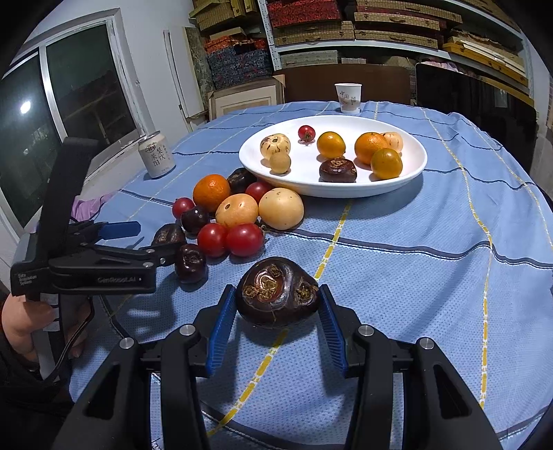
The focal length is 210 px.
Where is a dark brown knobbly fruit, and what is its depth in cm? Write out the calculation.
Location: (276, 298)
Opposite edges: (271, 256), (281, 326)
Apparent span = √((281 − 271)² + (326 − 256)²) = 71 px
Physical span ≈ 3.9 cm
Depth = focal length × physical span ÷ apparent span = 210 × 3.9 ÷ 71 = 11.5 cm
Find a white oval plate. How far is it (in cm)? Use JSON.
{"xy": [331, 190], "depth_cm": 18.3}
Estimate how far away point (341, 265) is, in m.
0.161
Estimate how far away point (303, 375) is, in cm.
10.6
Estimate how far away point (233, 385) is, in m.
0.106
